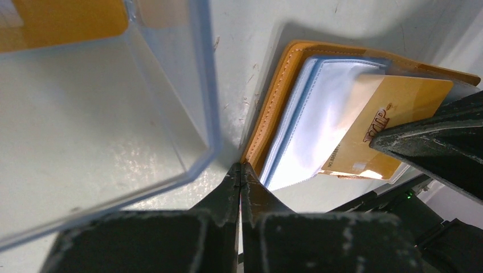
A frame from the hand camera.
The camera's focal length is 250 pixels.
(1) left shift needed to align gripper with the tan-orange credit card seen at <406, 99>? (Y/N)
Solution: N
(2) How far in the gripper's pointing direction does the tan-orange credit card seen at <406, 99> lie beyond the fingertips?
Solution: Looks like 3.0 centimeters.
